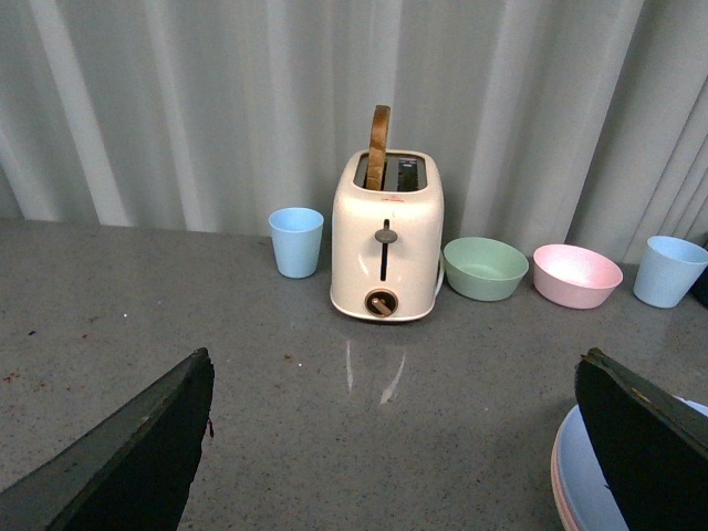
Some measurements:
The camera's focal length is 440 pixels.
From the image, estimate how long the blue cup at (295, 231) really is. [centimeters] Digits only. 10.6
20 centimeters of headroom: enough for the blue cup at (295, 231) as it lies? Yes
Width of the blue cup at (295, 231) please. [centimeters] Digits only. 6.6
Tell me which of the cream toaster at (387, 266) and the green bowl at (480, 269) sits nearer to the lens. cream toaster
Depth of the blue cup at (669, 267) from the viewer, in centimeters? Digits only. 58.0
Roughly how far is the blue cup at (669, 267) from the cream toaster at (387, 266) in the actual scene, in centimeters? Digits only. 39.1
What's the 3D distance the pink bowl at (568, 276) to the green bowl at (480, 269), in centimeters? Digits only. 13.0
